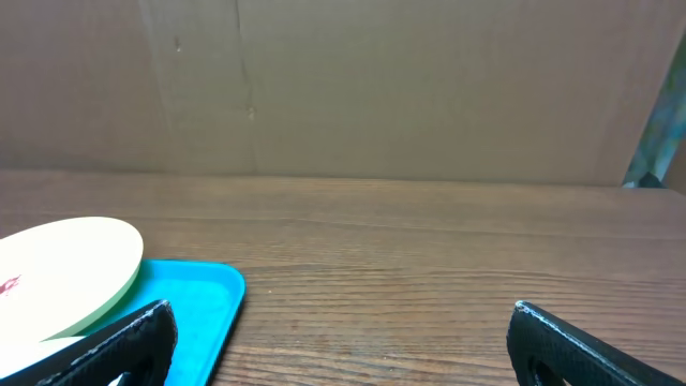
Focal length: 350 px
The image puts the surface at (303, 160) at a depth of 626 millimeters.
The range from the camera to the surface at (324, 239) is 456 millimeters.
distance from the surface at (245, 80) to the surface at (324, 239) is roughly 297 millimeters
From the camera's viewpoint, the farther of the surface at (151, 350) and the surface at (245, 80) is the surface at (245, 80).
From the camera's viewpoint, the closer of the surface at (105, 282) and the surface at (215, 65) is the surface at (105, 282).
